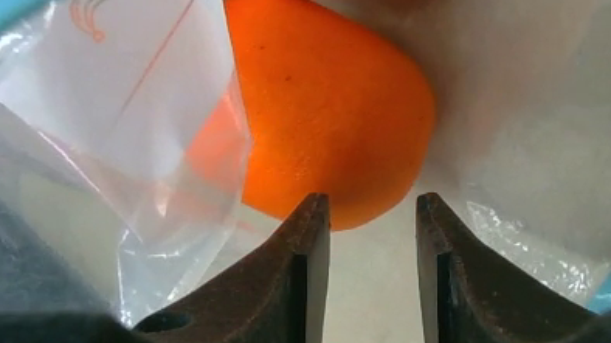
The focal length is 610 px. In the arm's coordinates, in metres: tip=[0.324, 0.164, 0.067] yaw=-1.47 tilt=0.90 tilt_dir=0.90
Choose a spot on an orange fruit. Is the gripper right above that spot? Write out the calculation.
Orange fruit: pixel (340, 106)
Where the gripper would land: (492, 147)
Gap right in the image ≈ -0.018 m
Gap up in the image ≈ 0.020 m
Image right, in the arm's axes = (cos(yaw), sin(yaw)) = (cos(-1.47), sin(-1.47)) = (0.101, -0.995)
Image up, in the arm's axes = (-sin(yaw), cos(yaw)) = (0.995, 0.101)
Move = gap right × image right + gap up × image up = -0.018 × (0.101, -0.995) + 0.020 × (0.995, 0.101) = (0.018, 0.020) m
Goal = tip + move = (0.324, 0.164) + (0.018, 0.020) = (0.342, 0.184) m
Distance to move = √(0.018² + 0.020²) = 0.027 m
Lined up (within 0.02 m)? 0.027 ≥ 0.02, so no
